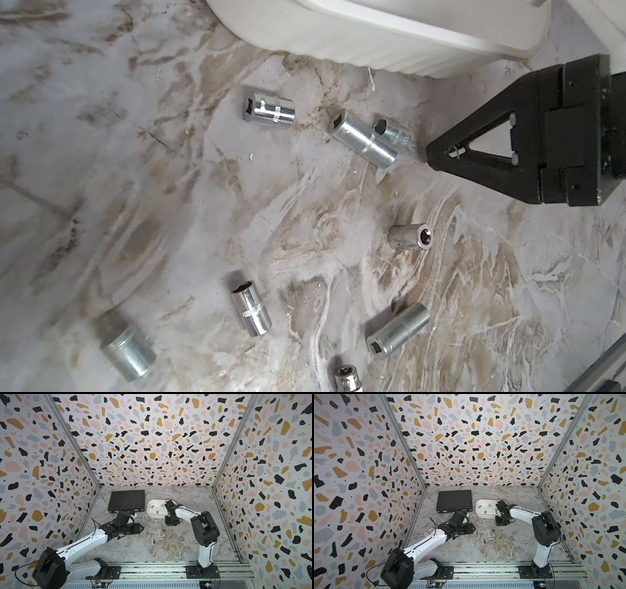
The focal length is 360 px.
Compute the depth of the surface at x=88, y=167 in camera coordinates. [centimetres]
15.5
Find the distance between the storage box at x=340, y=32 and the camera. [centimetres]
18.1
Need depth of the long socket at x=362, y=145 from the camera. [centimetres]
23.5
Which one is deeper in the image, the short socket at x=392, y=132 or the surface at x=616, y=381?
surface at x=616, y=381
For this image, is the surface at x=244, y=214 less than 39cm away from the camera?
Yes
Need depth of the surface at x=571, y=90 from the camera. [centimetres]
18.3
Please compare the surface at x=498, y=227 and the surface at x=313, y=194 and say which is nearer to the camera.
surface at x=313, y=194
